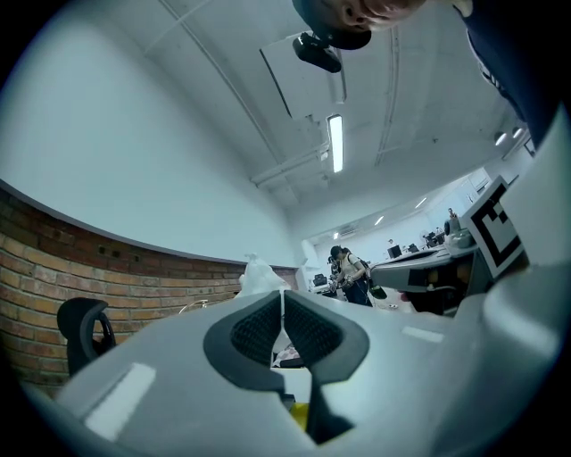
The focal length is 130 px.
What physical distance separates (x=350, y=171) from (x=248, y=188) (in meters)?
2.990

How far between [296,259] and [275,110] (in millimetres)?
3051

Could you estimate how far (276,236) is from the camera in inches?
92.98

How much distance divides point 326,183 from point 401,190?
2.120 m

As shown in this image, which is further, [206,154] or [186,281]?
[206,154]

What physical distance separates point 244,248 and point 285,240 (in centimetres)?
154.4

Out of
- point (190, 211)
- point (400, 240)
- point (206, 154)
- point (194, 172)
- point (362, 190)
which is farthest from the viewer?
point (400, 240)

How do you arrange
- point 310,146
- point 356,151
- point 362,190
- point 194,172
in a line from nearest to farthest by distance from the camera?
point 194,172, point 310,146, point 356,151, point 362,190

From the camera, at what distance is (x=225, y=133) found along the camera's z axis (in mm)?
1590

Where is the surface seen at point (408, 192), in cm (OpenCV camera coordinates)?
(334.4, -95.3, 282.5)

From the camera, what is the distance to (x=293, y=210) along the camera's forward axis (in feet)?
12.294

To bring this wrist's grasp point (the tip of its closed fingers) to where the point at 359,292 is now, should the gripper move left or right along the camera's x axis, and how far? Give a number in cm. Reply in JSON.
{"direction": "right", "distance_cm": 116.8}

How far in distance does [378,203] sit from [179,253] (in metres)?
3.953

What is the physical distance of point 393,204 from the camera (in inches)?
114.76

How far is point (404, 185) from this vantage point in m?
2.892

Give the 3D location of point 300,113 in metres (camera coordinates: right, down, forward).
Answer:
(0.182, -1.308, 1.272)

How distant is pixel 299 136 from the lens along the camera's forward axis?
2.132m

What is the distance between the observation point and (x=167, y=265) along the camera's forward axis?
25.80 inches

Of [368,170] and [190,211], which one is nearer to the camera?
[190,211]

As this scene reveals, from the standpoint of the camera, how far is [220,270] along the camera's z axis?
1080 mm

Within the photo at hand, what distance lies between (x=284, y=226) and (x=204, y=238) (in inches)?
90.37

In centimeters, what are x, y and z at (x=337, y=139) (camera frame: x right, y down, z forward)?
(82.0, -135.4, 178.0)

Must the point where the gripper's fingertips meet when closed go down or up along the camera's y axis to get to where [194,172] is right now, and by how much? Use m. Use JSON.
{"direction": "up", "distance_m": 0.505}

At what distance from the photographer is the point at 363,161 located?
3076 mm

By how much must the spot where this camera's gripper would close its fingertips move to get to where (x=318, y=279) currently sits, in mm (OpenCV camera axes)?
(1223, 1809, 4428)

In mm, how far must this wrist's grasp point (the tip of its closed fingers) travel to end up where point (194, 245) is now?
900

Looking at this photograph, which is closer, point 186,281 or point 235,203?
point 186,281
